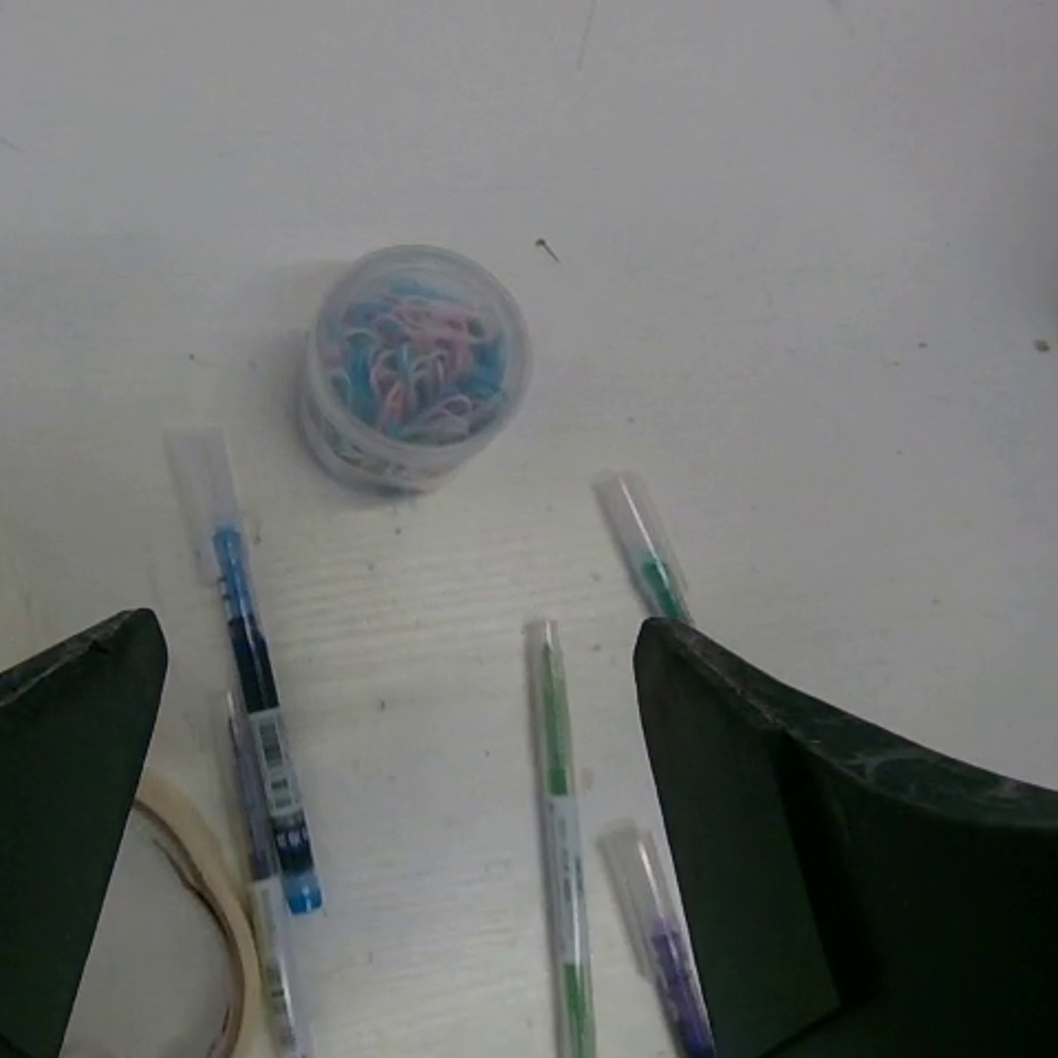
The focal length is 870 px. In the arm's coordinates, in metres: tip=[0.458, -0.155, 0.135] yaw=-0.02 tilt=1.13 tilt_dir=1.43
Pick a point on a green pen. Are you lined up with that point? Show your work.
Green pen: pixel (543, 644)
Where the gripper would land if it went straight down: (323, 677)
Offset right in the image ≈ 0.069 m
Offset up in the image ≈ 0.010 m
Image right, in the arm's axes = (cos(yaw), sin(yaw)) = (cos(-0.02), sin(-0.02)) = (1.000, -0.020)
Image up, in the arm's axes = (-sin(yaw), cos(yaw)) = (0.020, 1.000)
Move = offset right × image right + offset up × image up = 0.069 × (1.000, -0.020) + 0.010 × (0.020, 1.000) = (0.069, 0.009) m
Goal = tip + move = (0.458, -0.155) + (0.069, 0.009) = (0.527, -0.146) m
Length of the move = √(0.069² + 0.009²) = 0.070 m
Lined up (within 0.02 m)? 0.070 ≥ 0.02, so no
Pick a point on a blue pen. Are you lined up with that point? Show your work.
Blue pen: pixel (201, 468)
Where the gripper would land if it went straight down: (323, 677)
Offset right in the image ≈ -0.038 m
Offset up in the image ≈ 0.061 m
Image right, in the arm's axes = (cos(yaw), sin(yaw)) = (cos(-0.02), sin(-0.02)) = (1.000, -0.020)
Image up, in the arm's axes = (-sin(yaw), cos(yaw)) = (0.020, 1.000)
Move = offset right × image right + offset up × image up = -0.038 × (1.000, -0.020) + 0.061 × (0.020, 1.000) = (-0.037, 0.062) m
Goal = tip + move = (0.458, -0.155) + (-0.037, 0.062) = (0.421, -0.093) m
Length of the move = √((-0.037)² + 0.062²) = 0.072 m
Lined up (within 0.02 m)? 0.072 ≥ 0.02, so no
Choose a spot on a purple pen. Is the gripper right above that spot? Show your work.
Purple pen: pixel (631, 858)
Where the gripper would land if it went straight down: (323, 677)
Offset right in the image ≈ 0.097 m
Offset up in the image ≈ -0.055 m
Image right, in the arm's axes = (cos(yaw), sin(yaw)) = (cos(-0.02), sin(-0.02)) = (1.000, -0.020)
Image up, in the arm's axes = (-sin(yaw), cos(yaw)) = (0.020, 1.000)
Move = offset right × image right + offset up × image up = 0.097 × (1.000, -0.020) + (-0.055) × (0.020, 1.000) = (0.096, -0.057) m
Goal = tip + move = (0.458, -0.155) + (0.096, -0.057) = (0.554, -0.212) m
Length of the move = √(0.096² + (-0.057)²) = 0.112 m
Lined up (within 0.02 m)? 0.112 ≥ 0.02, so no
